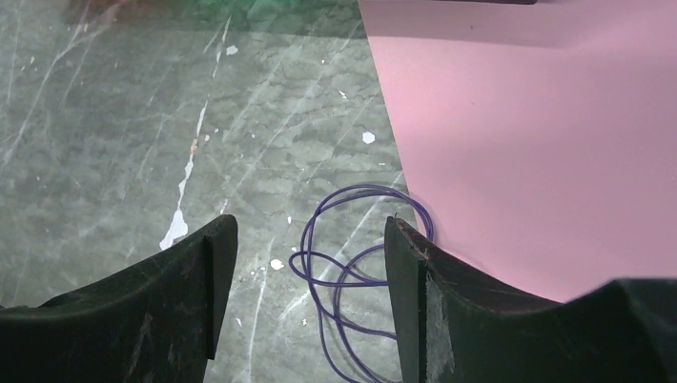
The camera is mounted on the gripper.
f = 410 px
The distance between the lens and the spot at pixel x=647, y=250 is 7.4 in.
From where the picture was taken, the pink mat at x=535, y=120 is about 8.0 in away.
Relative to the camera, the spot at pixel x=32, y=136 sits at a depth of 13.3 in.
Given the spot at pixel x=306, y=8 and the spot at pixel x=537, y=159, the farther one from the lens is the spot at pixel x=306, y=8.
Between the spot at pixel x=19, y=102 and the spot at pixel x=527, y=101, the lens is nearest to the spot at pixel x=527, y=101.
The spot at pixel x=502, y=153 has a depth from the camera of 8.2 in.
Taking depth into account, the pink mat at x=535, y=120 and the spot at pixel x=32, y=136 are 15.0 in apart.
